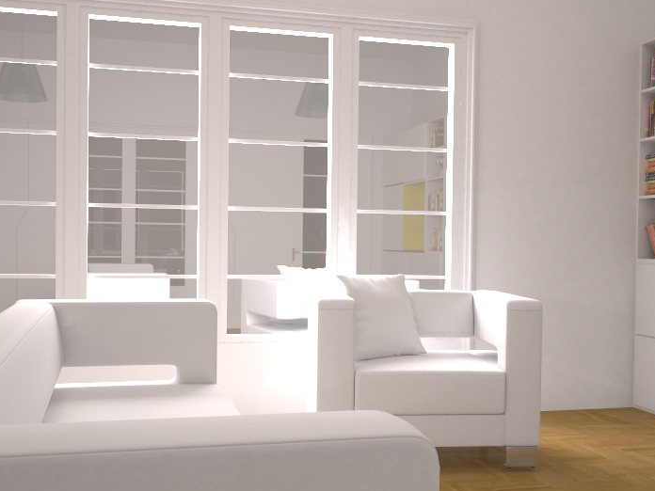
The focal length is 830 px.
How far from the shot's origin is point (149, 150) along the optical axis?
4.90 m

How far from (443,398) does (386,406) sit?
0.28 metres

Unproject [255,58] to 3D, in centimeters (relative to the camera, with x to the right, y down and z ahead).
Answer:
(-43, -112, 505)

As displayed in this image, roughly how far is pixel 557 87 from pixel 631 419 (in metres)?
2.20

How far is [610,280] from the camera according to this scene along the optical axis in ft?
18.4

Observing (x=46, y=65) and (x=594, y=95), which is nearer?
(x=46, y=65)

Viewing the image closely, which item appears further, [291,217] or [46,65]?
[291,217]

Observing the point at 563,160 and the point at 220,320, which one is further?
the point at 563,160

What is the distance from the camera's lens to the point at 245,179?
16.5 feet

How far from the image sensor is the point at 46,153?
475 cm

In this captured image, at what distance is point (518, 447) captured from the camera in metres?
4.01

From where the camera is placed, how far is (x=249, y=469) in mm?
1049

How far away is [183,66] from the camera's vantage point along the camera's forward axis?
494 cm

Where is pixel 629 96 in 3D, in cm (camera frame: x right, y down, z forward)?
(204, -101, 564)

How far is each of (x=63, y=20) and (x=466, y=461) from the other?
326cm

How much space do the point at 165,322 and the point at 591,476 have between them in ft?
7.05

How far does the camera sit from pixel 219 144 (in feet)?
16.2

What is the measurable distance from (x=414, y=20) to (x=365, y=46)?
0.34 meters

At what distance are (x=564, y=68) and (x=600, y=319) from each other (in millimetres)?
1696

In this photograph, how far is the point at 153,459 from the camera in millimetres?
1020

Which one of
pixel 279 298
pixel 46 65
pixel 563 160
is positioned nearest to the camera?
pixel 46 65

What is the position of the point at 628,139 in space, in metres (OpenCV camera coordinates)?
(2.04, -0.72, 5.64)

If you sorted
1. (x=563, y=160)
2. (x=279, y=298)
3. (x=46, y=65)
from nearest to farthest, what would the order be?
(x=46, y=65), (x=279, y=298), (x=563, y=160)
